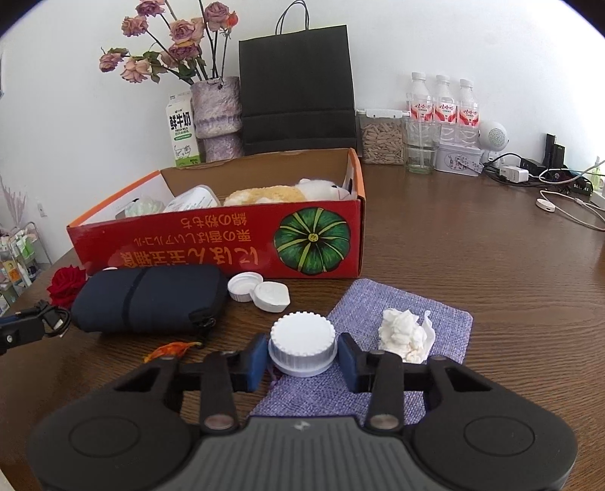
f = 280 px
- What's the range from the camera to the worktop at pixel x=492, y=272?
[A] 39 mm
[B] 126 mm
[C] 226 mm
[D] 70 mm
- C
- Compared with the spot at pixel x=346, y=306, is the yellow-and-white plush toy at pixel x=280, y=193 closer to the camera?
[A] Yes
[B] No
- B
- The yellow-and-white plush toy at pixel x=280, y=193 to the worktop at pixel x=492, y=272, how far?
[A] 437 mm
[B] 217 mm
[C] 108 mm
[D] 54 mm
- B
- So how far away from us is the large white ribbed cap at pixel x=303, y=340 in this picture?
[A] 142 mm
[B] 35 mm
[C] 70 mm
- A
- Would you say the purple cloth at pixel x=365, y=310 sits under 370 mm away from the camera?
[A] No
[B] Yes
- B
